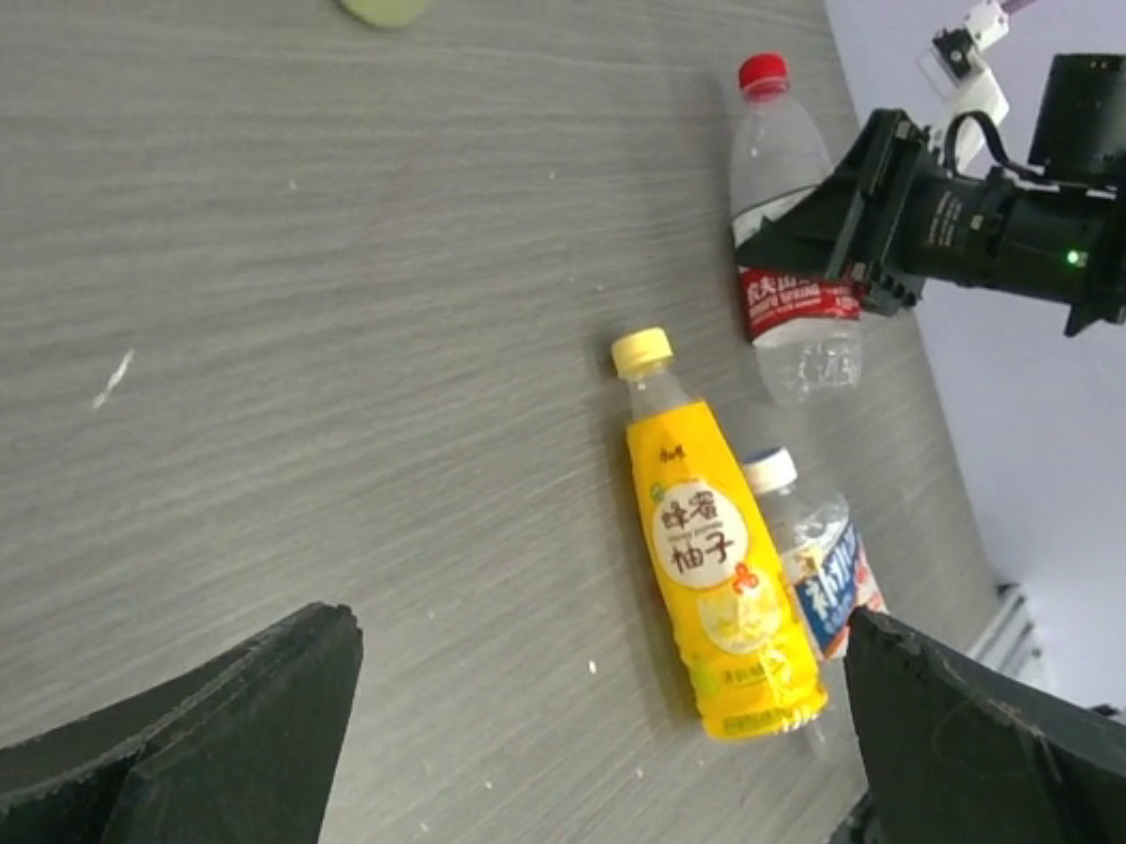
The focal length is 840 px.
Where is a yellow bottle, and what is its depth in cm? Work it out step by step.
Pixel: (736, 624)
Edge pixels: (643, 331), (773, 734)
Apparent size = sqrt((773 - 643)^2 + (734 - 331)^2) = 423 px
Physical size ≈ 21.4 cm
Depth = focal length * physical size / apparent size = 840 * 21.4 / 423 = 42.5 cm
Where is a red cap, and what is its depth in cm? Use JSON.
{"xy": [765, 69], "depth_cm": 54.5}
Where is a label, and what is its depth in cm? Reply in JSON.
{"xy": [774, 298], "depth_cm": 53.1}
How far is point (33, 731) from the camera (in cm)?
24.8
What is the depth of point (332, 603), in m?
0.323
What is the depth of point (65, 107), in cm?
28.2
